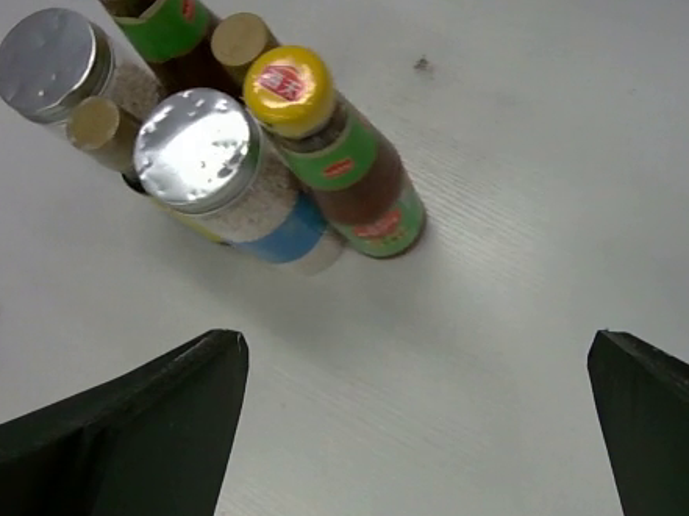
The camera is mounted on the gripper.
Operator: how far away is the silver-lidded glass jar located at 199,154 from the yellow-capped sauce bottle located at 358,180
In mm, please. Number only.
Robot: 71
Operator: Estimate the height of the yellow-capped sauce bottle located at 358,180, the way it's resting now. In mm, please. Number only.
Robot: 188
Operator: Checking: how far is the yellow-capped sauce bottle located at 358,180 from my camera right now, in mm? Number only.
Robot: 280
